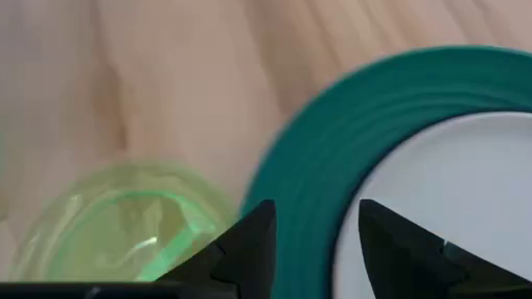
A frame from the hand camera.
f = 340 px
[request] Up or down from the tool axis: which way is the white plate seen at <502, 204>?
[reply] down
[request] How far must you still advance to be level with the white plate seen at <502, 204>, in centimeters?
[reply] 8.1 cm
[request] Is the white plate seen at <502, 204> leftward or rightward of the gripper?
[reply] right
